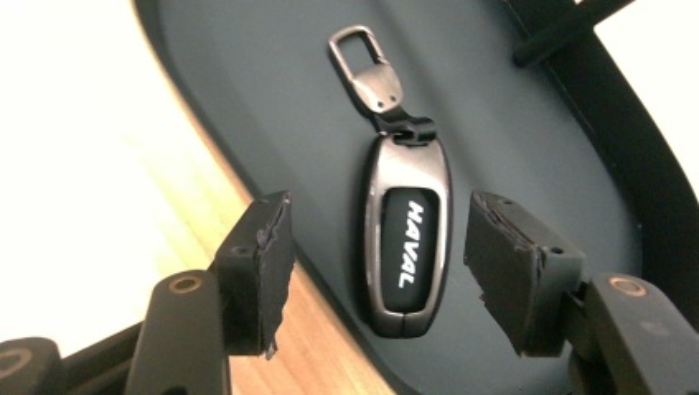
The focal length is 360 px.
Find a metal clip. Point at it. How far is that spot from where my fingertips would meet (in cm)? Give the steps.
Where the fingertips would meet: at (377, 218), depth ≈ 11.2 cm
Metal clip: at (375, 83), depth ≈ 16.4 cm
Forward = object depth − fingertip depth = 16.4 − 11.2 = 5.2 cm
Right of the fingertips ≈ 0.3 cm
Down from the fingertips ≈ -5.9 cm
Straight-line distance = √(forward² + right² + down²) = √(5.2² + 0.3² + (-5.9)²) = 7.9 cm
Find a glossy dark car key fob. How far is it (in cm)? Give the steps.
Location: (409, 190)
Edges: (380, 47), (423, 332)
Span in pixels = √((423 − 380)² + (332 − 47)²) = 288 px
Real span ≈ 13.0 cm
Distance = focal length × real span / span in pixels = 360 × 13.0 / 288 = 16.2 cm
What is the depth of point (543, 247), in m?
0.07
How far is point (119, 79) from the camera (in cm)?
15.5
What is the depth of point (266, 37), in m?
0.16
